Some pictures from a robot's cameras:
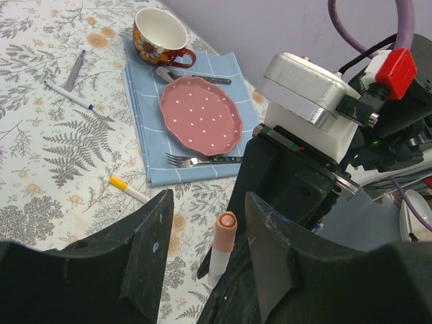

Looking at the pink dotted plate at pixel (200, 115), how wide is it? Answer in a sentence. The true width of the pink dotted plate at pixel (200, 115) is 19.3 cm.
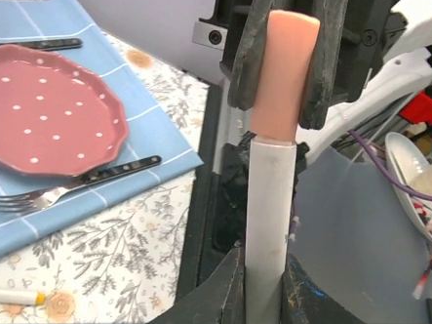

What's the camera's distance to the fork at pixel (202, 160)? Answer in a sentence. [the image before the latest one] The camera sees the fork at pixel (202, 160) at a depth of 53.9 cm.
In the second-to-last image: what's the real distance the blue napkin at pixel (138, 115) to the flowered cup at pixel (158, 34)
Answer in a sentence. From the blue napkin at pixel (138, 115) to the flowered cup at pixel (158, 34) it is 20.0 cm.
